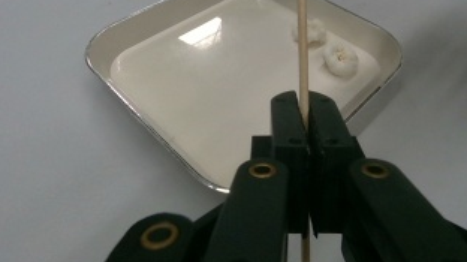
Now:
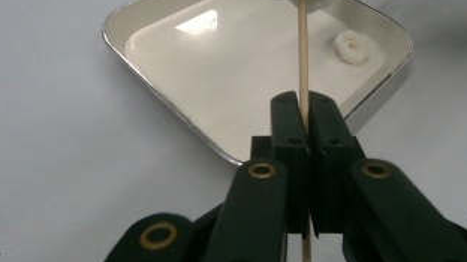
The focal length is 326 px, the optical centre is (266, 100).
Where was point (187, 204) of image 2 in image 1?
hidden
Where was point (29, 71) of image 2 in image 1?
[13, 96]
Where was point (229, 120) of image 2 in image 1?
[214, 141]
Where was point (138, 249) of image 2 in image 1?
on the gripper
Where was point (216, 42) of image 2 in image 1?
[202, 60]
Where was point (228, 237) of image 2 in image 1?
on the gripper
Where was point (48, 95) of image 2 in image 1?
[32, 120]
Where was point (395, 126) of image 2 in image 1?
[387, 141]
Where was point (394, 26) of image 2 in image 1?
[384, 36]
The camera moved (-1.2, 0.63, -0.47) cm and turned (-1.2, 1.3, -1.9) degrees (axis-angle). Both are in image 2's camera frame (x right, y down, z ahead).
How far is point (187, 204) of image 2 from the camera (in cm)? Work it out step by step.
Same point in image 1: hidden, so can't triangulate
Depth by eye ≈ 14.5 cm
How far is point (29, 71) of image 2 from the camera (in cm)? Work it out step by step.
Same point in image 1: (13, 96)
Lens distortion: small
Corrected for the turn = (13, 96) rotated by (1.2, -1.3, 1.9) degrees = (1, 80)
Shift in x = 1 − 29 = -28 px
Pixels from centre = 1 − 266 = -265 px
Depth = (focal length × move right − pixels from centre × move ahead) / shift = (326 × (-1.2) − (-265) × (-0.47)) / (-28) = (-391.2 − 124.55) / (-28) = -515.75 / (-28) = 18.4 cm
